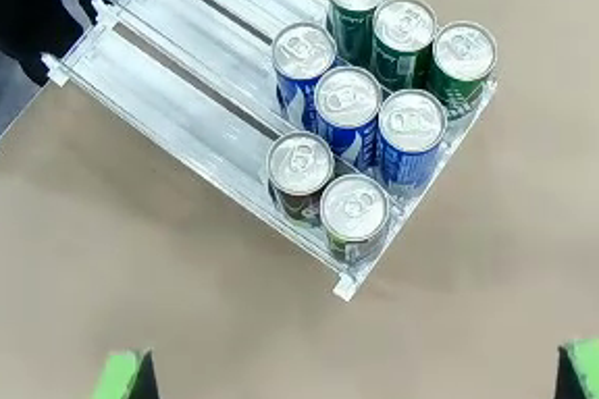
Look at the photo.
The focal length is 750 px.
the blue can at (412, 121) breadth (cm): 4.7
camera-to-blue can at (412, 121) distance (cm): 56.4
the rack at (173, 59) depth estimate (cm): 73.3
